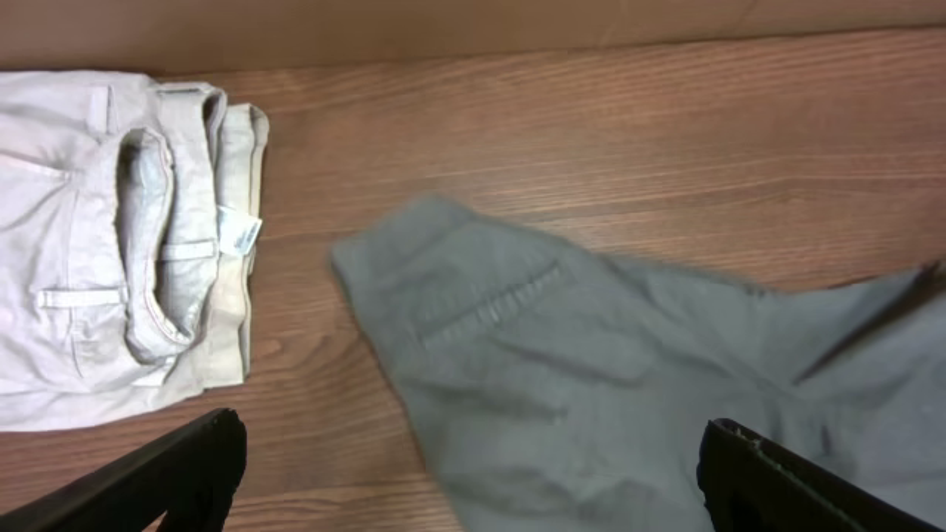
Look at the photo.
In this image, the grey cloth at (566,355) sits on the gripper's right.
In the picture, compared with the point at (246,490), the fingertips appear higher.
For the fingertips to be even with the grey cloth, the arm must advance 27.0 cm.
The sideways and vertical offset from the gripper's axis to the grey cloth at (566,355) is 8.0 cm right and 18.0 cm down.
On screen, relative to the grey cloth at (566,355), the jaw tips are lower.
